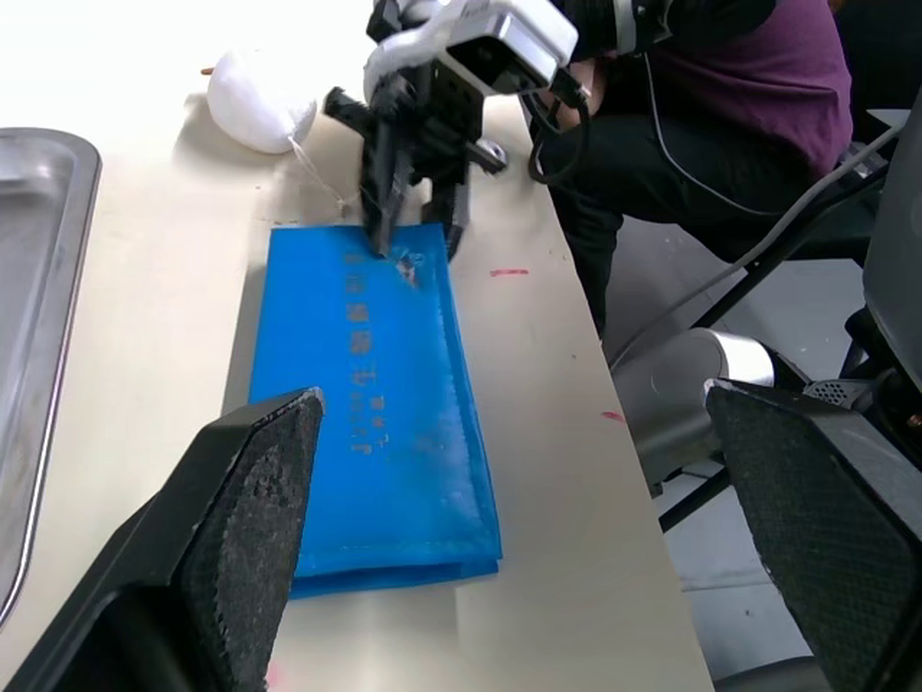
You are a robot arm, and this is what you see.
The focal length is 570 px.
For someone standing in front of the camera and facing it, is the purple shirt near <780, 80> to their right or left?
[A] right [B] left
B

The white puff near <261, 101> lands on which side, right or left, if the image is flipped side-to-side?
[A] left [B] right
B

